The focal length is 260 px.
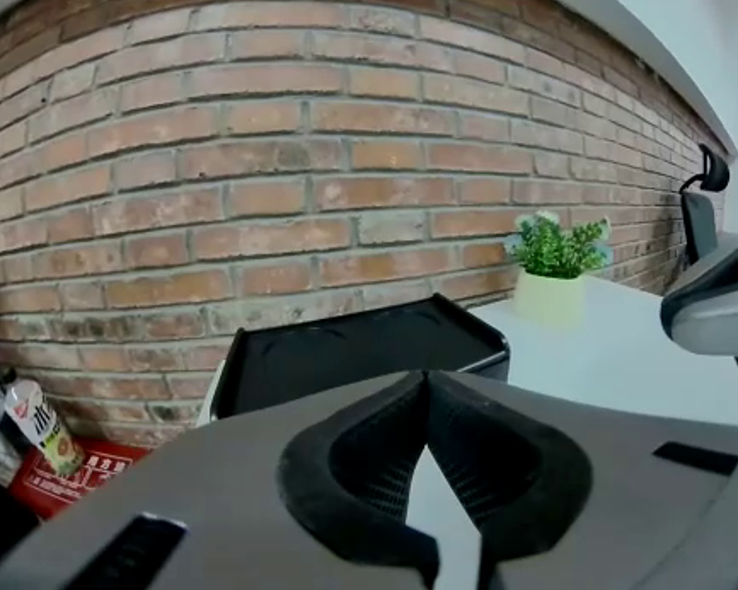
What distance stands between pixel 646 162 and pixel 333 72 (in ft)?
3.279

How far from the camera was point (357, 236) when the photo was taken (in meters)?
0.396

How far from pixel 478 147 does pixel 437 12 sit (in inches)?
10.61

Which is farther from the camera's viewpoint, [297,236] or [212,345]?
[212,345]

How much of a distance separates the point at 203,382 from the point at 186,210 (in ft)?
0.948

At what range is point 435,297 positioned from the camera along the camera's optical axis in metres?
0.327

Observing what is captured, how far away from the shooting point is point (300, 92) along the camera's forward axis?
1.006ft

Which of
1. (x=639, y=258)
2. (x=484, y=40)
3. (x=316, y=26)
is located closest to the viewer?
(x=316, y=26)

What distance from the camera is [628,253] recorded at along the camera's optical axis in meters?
0.560

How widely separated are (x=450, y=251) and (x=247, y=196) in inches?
13.42

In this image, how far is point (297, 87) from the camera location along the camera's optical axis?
0.994 feet

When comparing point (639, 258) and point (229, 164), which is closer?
point (229, 164)

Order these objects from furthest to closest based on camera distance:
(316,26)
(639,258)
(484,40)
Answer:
(639,258), (484,40), (316,26)

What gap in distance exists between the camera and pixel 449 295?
46.5 cm

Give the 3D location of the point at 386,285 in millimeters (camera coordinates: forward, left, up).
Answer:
(433, -28, 15)

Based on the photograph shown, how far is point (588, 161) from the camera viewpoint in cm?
42.5

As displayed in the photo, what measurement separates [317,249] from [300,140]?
0.165 metres

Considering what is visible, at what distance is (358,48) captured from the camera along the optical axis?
11.45 inches

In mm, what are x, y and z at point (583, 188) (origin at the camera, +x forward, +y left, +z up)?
(447, -516, 245)

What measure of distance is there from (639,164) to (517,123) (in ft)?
1.911

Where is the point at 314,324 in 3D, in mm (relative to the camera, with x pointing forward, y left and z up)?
(300, 62, -34)

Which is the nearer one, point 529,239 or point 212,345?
point 529,239

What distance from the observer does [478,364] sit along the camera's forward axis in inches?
8.27
